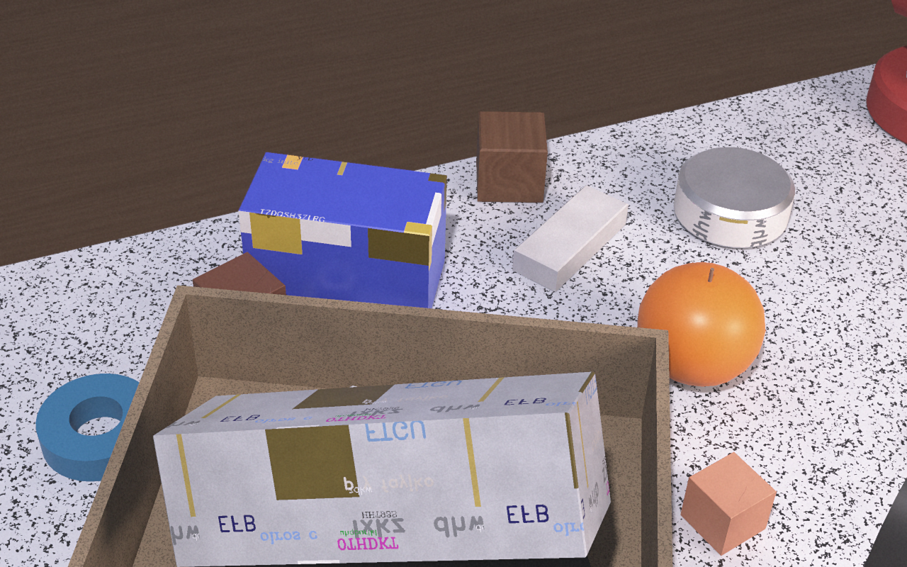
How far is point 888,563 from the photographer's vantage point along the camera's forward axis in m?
0.595

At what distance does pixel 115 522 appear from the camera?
0.709 m

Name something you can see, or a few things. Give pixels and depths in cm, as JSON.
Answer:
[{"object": "can", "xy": [733, 198], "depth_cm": 95.7}, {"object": "box", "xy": [347, 229], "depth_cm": 86.0}]

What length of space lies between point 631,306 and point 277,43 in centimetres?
179.5

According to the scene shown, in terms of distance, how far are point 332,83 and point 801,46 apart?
92.8cm

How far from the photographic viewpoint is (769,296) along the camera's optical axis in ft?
3.057

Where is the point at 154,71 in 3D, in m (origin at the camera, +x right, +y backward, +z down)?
(-0.564, -2.504, -0.400)

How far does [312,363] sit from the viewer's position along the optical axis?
838 millimetres

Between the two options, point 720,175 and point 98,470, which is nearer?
point 98,470

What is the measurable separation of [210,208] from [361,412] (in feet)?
5.301

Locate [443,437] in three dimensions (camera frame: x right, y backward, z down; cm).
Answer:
(-0.4, -61.2, 7.1)

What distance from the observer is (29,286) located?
3.020ft

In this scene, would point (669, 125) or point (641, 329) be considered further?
point (669, 125)

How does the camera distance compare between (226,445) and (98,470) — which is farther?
(98,470)

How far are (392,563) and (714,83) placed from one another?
6.331 feet

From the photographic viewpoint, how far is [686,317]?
0.819 meters

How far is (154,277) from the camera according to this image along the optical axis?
3.053ft

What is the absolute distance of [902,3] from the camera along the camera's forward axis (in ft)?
3.373
